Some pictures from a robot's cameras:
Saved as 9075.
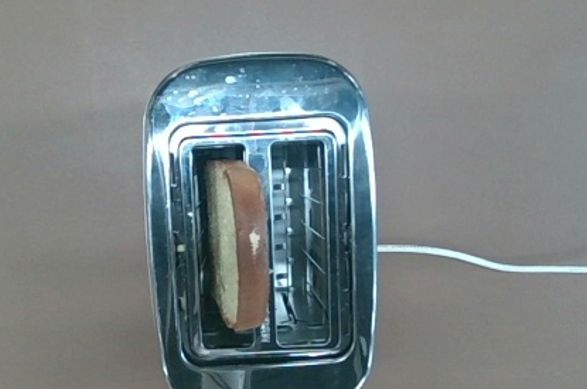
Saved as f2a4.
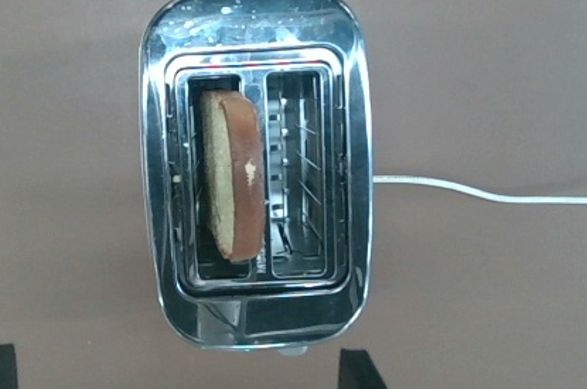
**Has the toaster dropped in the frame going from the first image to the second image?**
No

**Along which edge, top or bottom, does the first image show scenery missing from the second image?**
Top

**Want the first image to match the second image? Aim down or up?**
Down

